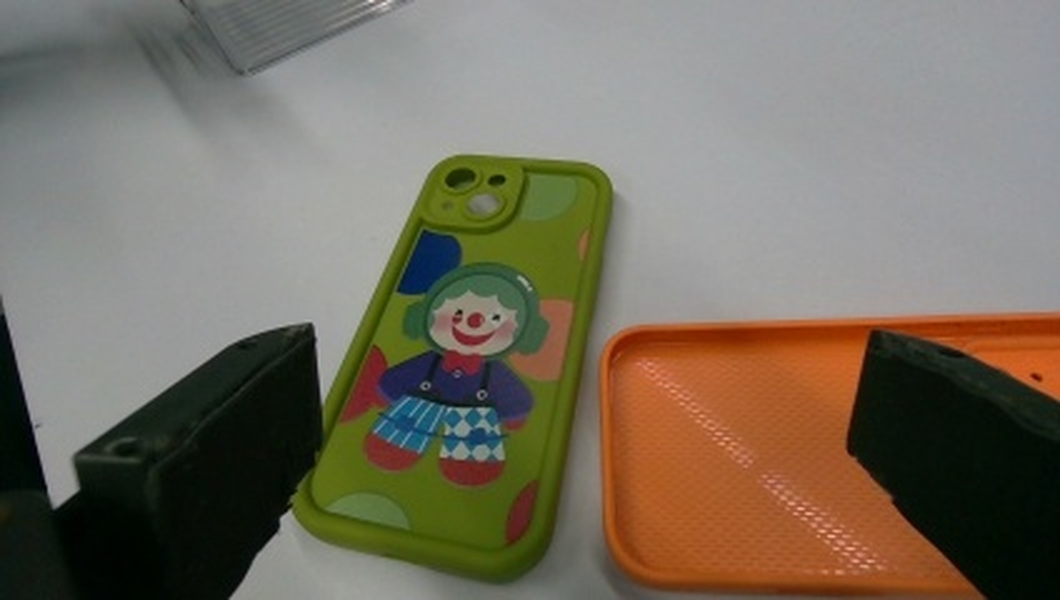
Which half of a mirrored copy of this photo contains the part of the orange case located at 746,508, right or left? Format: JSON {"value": "left"}
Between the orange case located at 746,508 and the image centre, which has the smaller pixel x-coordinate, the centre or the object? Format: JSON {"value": "the centre"}
